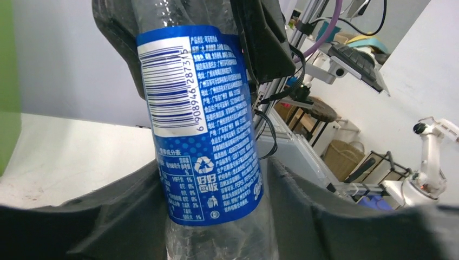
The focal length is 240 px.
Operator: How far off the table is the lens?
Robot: About 432 millimeters
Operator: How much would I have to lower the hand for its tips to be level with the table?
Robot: About 340 millimeters
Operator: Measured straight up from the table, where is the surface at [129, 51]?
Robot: About 396 millimeters
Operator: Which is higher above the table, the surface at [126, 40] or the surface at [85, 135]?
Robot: The surface at [126, 40]
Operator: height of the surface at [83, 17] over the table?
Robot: About 250 millimeters
